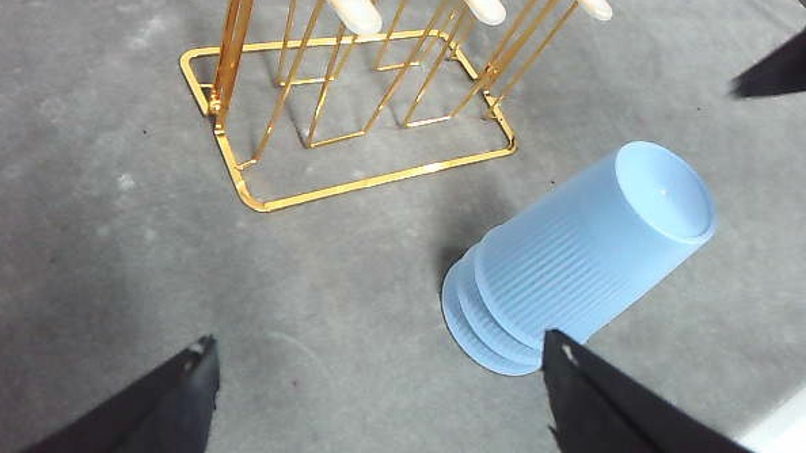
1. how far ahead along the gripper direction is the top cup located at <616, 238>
around 15.6cm
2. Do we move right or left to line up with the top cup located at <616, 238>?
right
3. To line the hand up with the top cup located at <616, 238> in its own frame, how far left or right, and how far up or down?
10.7cm to the right, 4.4cm down
